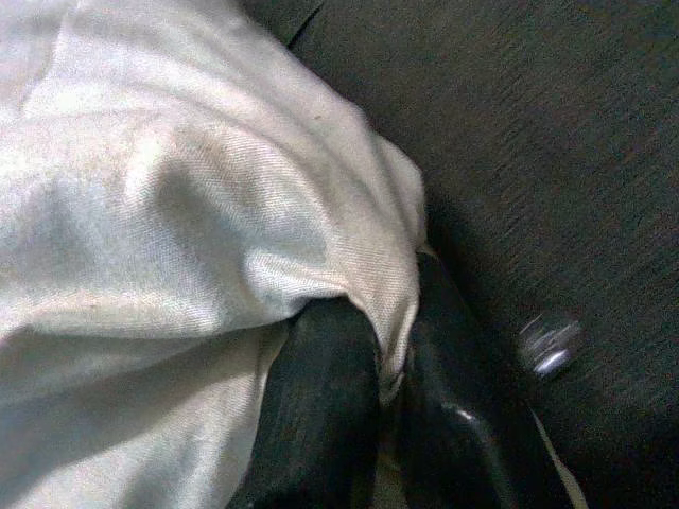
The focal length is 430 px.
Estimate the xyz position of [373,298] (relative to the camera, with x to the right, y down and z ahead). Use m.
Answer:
(0.005, 0.007, 0.067)

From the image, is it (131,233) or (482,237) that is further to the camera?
(482,237)

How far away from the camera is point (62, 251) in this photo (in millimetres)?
67

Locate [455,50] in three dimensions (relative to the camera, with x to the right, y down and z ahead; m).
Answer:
(0.044, -0.075, 0.163)

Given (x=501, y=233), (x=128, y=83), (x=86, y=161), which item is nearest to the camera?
(x=86, y=161)

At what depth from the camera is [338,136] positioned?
9.3cm

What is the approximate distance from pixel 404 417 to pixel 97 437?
0.203 ft

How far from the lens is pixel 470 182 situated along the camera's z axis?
0.533ft

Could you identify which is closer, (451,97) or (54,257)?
(54,257)

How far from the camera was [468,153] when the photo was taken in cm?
16.2

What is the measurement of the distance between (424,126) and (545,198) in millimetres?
64

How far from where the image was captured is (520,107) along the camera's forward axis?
13.9 centimetres

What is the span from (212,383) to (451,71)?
0.14 metres

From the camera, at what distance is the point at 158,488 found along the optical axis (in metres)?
0.08

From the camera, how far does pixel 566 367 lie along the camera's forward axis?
0.14 m

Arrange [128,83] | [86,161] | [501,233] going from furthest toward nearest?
1. [501,233]
2. [128,83]
3. [86,161]

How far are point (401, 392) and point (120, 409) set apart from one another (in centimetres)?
5.7

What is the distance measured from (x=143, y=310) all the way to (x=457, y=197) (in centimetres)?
12.9

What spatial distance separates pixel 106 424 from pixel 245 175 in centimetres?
5.8

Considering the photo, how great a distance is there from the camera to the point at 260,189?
0.07 metres

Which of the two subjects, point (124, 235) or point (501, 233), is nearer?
point (124, 235)

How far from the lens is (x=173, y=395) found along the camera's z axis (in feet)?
0.28

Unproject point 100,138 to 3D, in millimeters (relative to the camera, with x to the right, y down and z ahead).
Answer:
(-37, -17, 67)
